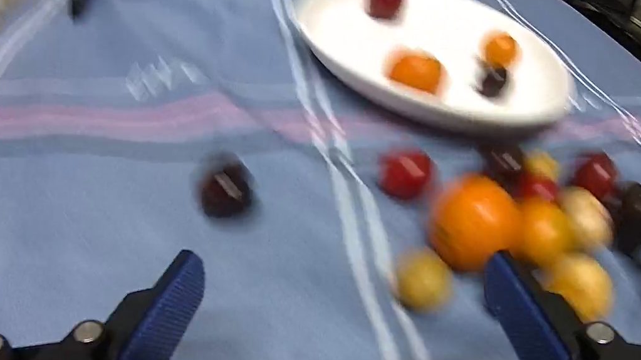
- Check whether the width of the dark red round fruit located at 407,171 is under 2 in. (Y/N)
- Y
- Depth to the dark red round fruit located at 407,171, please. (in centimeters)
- 20.7 cm
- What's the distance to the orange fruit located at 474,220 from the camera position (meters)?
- 0.169 m
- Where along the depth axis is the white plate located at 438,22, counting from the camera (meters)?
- 0.404 m
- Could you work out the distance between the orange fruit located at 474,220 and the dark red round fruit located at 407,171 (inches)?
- 2.0 in
